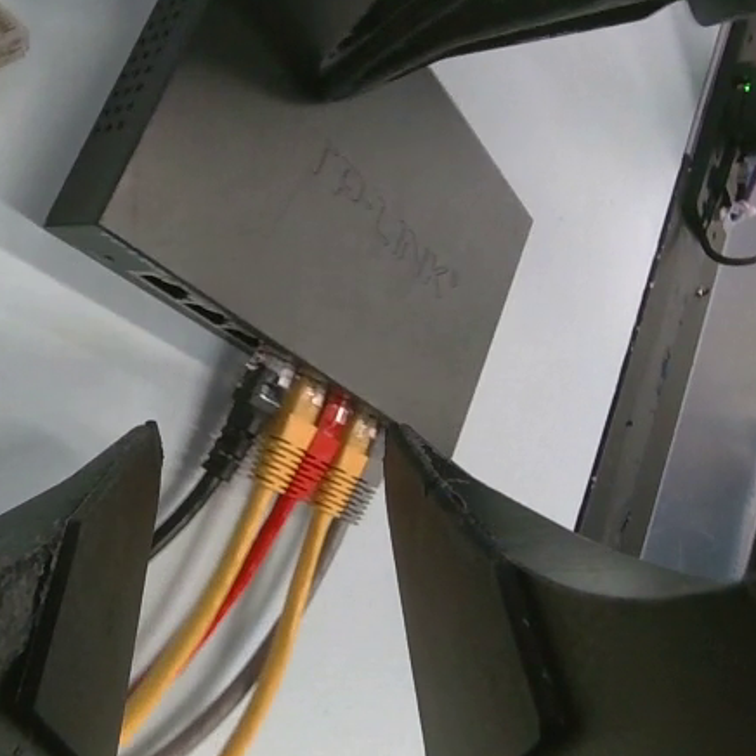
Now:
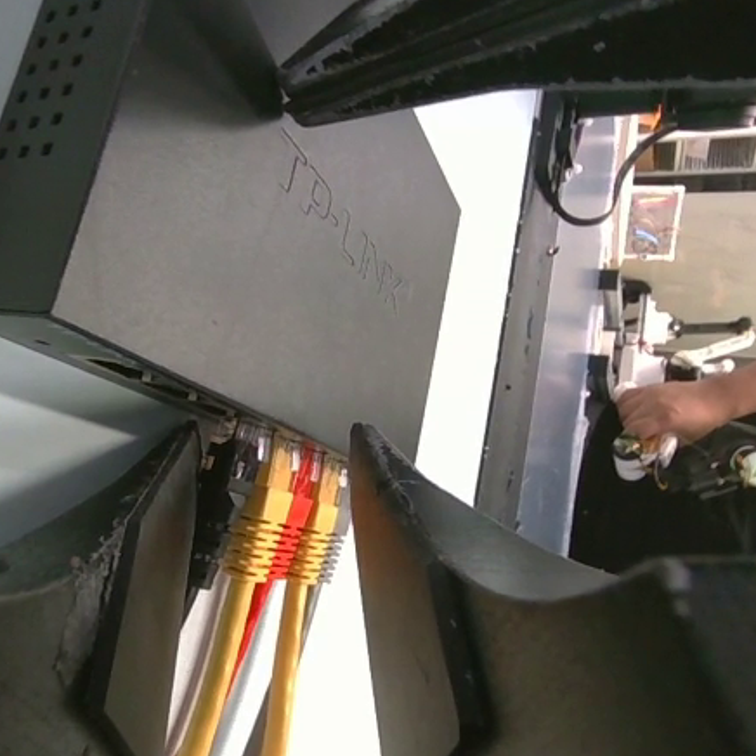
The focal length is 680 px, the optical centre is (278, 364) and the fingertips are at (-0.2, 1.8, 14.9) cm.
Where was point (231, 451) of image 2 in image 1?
[257, 375]
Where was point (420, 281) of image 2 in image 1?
[472, 274]
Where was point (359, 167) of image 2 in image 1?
[399, 163]
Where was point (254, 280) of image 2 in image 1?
[278, 235]
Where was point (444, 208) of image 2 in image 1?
[508, 215]
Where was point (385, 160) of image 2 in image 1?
[432, 161]
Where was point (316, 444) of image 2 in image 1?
[344, 392]
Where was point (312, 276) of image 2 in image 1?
[341, 245]
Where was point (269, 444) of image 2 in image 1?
[292, 376]
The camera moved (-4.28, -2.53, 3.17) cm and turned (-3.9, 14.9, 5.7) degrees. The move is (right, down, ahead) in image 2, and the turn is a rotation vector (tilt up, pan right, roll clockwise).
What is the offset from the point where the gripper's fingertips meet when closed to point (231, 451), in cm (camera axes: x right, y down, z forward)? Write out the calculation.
Same point in image 1: (257, 375)
Lens distortion: small
With the camera's turn undone = (257, 375) rotated by (3.9, -14.9, -5.7) degrees = (73, 339)
Parallax in x = 73 - 231 = -158 px
Pixels from centre = 73 - 278 = -205 px
Depth = (focal length * move right - pixels from centre * move ahead) / parallax = (680 * (-4.28) - (-205) * 3.17) / (-158) = (-2910.4 - (-649.85)) / (-158) = -2260.55 / (-158) = 14.3 cm
Right of the camera = (x - centre x) * depth / focal length = (231 - 278) * 14.3 / 680 = -1.0 cm
Down from the camera = (y - centre y) * depth / focal length = (451 - 364) * 14.3 / 680 = 1.8 cm
Offset = (right, down, depth) - fingertips = (-1.0, 1.8, 14.3) - (-0.2, 1.8, 14.9) = (-0.8, 0.0, -0.6) cm
Between the fingers? yes
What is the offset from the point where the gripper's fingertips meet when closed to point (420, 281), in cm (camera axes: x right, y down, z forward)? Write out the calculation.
Same point in image 1: (472, 274)
Lens distortion: small
With the camera's turn undone = (472, 274) rotated by (3.9, -14.9, -5.7) degrees = (280, 221)
Parallax in x = 280 - 420 = -140 px
Pixels from centre = 280 - 278 = 2 px
Depth = (focal length * move right - pixels from centre * move ahead) / parallax = (680 * (-4.28) - 2 * 3.17) / (-140) = (-2910.4 - 6.34) / (-140) = -2916.74 / (-140) = 20.8 cm
Right of the camera = (x - centre x) * depth / focal length = (420 - 278) * 20.8 / 680 = 4.3 cm
Down from the camera = (y - centre y) * depth / focal length = (281 - 364) * 20.8 / 680 = -2.5 cm
Offset = (right, down, depth) - fingertips = (4.3, -2.5, 20.8) - (-0.2, 1.8, 14.9) = (4.5, -4.3, 5.9) cm
Between the fingers? no
